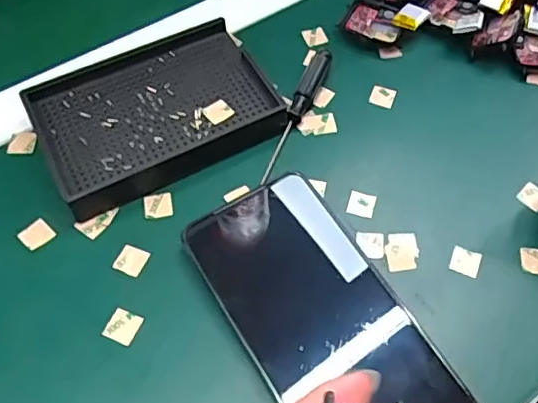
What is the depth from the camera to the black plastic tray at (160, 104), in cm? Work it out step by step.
Edge pixels: (47, 164), (264, 74)
Real size across the line of sight ≈ 14.6 cm
Size in pixels = √((264 − 47)² + (164 − 74)²) = 235 px
Focal length ≈ 580 px
Distance = focal length × real size / size in pixels = 580 × 14.6 / 235 = 36.0 cm
